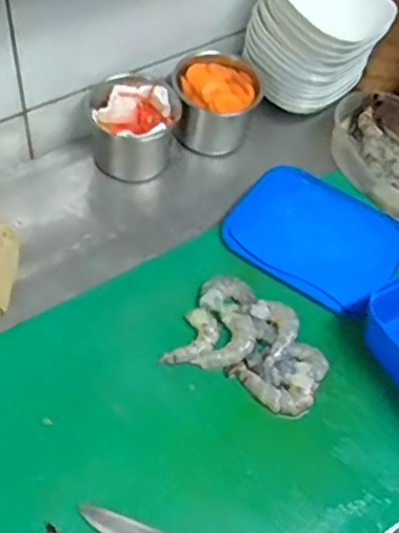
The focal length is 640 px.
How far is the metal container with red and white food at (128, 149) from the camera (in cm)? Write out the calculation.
Opposite edges: (133, 73), (133, 183)
Physical span: about 14.8 cm
Apparent span = 183 - 73 = 110 px
Distance = focal length * physical span / apparent span = 640 * 14.8 / 110 = 86.1 cm
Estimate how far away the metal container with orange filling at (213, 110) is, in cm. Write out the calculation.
Opposite edges: (216, 51), (216, 157)
Physical span: about 14.9 cm
Apparent span = 157 - 51 = 106 px
Distance = focal length * physical span / apparent span = 640 * 14.9 / 106 = 90.0 cm
